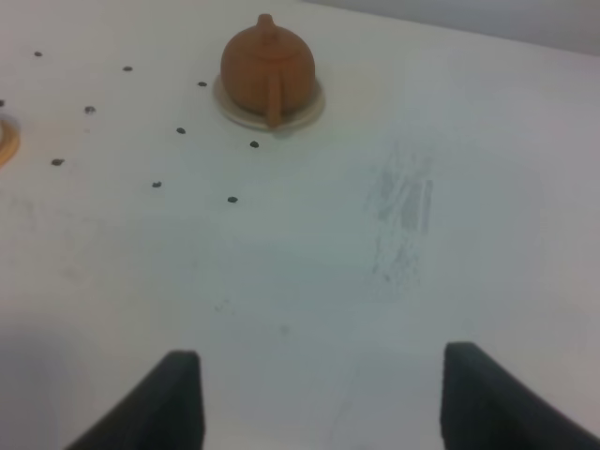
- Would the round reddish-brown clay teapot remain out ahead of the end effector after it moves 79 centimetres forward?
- no
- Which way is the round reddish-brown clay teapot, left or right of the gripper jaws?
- left
